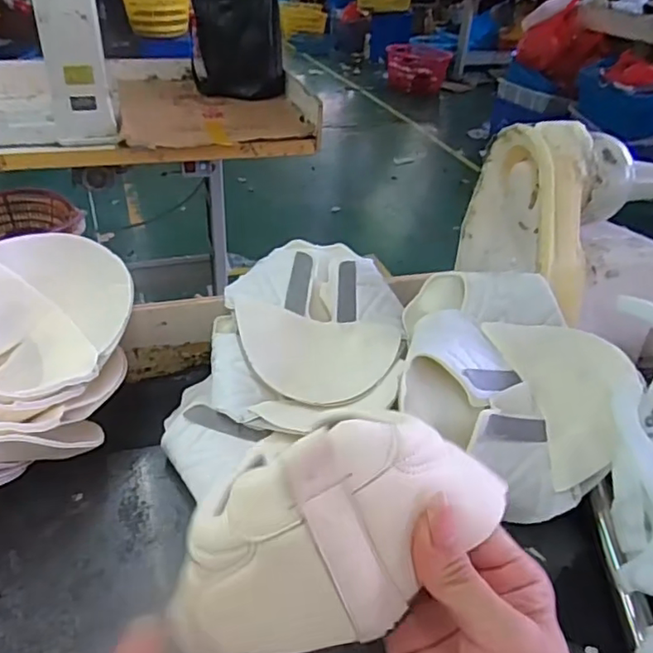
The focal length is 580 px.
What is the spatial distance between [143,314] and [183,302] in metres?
0.042

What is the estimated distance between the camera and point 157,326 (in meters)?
0.602

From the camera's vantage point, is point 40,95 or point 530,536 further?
point 40,95

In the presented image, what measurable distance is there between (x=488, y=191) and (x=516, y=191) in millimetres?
40

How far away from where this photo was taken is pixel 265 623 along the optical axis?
0.735ft

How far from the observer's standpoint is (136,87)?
1.619 m

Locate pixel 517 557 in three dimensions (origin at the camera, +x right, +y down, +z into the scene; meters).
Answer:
(0.079, 0.096, 0.242)

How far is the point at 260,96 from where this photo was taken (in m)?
1.645

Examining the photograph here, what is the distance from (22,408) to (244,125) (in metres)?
1.167

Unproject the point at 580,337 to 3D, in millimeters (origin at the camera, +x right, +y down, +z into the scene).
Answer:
(232, 11, 548)

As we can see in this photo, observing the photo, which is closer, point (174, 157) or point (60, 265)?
point (60, 265)

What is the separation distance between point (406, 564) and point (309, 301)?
1.213 feet

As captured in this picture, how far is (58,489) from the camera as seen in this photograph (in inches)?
18.34

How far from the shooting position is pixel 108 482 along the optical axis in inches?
18.69

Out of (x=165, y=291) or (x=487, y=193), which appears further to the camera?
(x=165, y=291)

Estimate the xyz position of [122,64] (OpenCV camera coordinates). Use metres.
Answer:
(-0.587, -0.749, 1.688)

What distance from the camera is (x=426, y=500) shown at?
226 mm

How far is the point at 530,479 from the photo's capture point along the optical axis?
47.4 cm

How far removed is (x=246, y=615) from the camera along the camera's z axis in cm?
22.4

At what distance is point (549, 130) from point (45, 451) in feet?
1.694

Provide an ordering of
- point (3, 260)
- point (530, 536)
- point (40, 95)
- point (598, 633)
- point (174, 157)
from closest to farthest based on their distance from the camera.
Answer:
point (598, 633) < point (530, 536) < point (3, 260) < point (174, 157) < point (40, 95)

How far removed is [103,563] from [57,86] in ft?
3.870

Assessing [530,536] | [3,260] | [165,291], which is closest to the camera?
[530,536]
